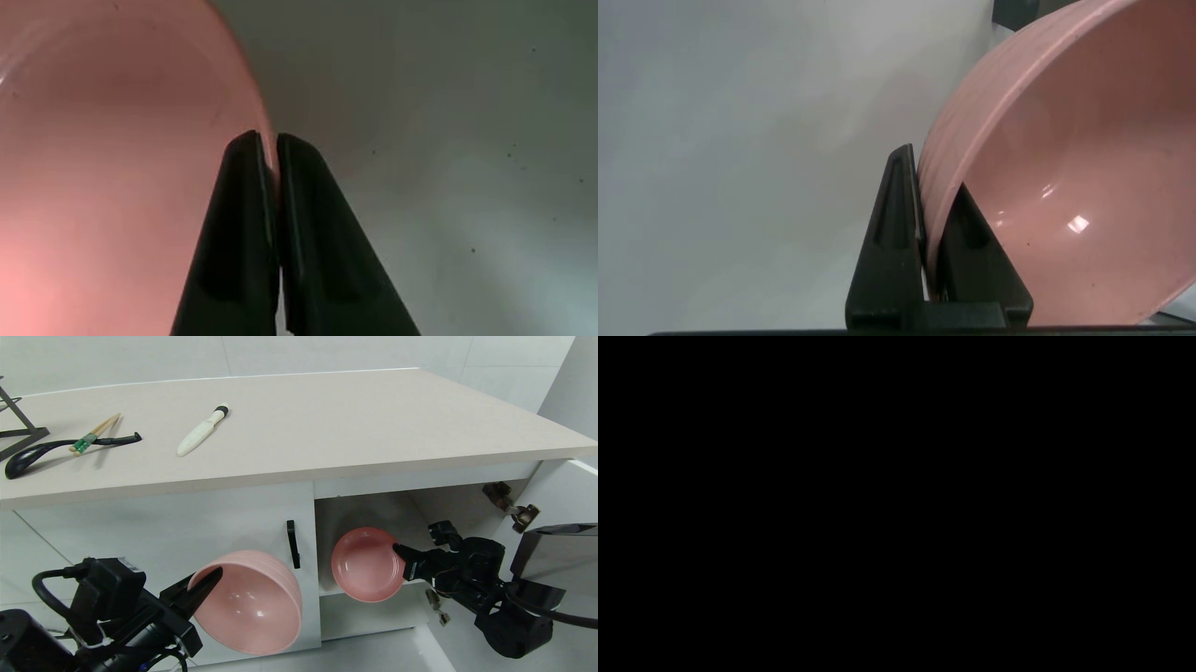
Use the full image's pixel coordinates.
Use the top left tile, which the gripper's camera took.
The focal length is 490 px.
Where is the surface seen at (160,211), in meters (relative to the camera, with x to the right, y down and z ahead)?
(-0.047, 0.015, 0.159)

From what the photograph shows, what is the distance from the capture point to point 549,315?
17.9 centimetres

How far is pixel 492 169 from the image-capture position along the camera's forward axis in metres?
0.213

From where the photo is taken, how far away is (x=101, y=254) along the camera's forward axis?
168 millimetres

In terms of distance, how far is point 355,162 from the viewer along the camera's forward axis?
22.4 cm

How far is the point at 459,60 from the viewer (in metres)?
0.244

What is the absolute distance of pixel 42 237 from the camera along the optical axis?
17.6 cm

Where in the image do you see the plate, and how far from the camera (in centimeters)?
(57, 180), 17.4 centimeters

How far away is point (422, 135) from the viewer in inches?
8.91

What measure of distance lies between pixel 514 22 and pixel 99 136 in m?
0.205

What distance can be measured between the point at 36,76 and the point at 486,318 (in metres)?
0.189

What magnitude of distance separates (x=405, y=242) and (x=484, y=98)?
8.1cm

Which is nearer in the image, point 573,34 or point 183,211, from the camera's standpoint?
point 183,211

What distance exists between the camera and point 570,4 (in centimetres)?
25.2

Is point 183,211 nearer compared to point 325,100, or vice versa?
point 183,211

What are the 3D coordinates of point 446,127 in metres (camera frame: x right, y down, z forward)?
(0.065, -0.018, 0.227)

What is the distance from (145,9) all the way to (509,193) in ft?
0.511
